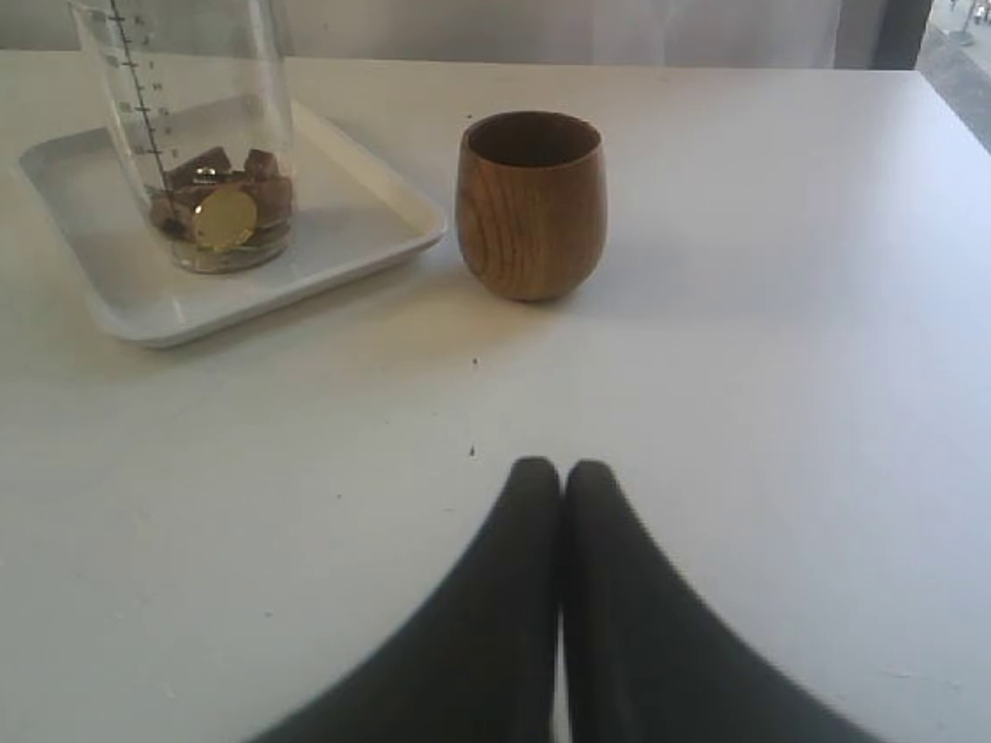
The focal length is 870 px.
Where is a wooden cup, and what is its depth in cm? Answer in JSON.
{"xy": [532, 203], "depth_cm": 42.4}
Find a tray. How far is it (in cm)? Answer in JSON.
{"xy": [345, 240], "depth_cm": 51.8}
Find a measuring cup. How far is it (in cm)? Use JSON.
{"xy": [187, 108], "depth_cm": 43.5}
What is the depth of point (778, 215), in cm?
55.8
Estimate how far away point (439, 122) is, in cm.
66.5
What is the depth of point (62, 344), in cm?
43.0
